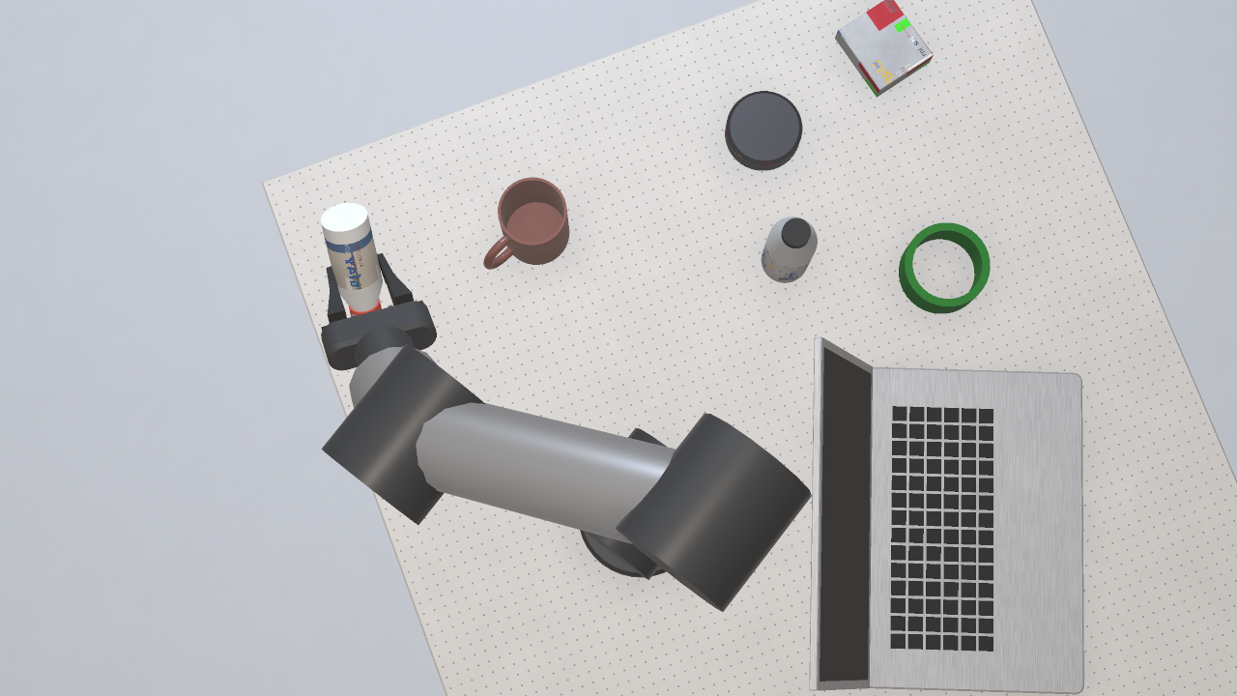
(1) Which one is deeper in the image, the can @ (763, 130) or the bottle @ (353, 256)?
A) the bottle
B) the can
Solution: B
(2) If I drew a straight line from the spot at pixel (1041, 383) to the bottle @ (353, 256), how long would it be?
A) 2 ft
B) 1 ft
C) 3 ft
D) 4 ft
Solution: C
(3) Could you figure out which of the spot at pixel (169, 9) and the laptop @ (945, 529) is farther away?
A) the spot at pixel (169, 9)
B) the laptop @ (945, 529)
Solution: A
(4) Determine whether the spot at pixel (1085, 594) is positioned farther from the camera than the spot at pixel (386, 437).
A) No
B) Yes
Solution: B
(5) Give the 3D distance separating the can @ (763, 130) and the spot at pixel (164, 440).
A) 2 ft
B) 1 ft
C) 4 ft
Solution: C
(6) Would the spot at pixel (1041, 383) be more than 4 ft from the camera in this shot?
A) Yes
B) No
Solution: A
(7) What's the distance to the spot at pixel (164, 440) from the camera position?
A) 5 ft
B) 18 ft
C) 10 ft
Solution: C
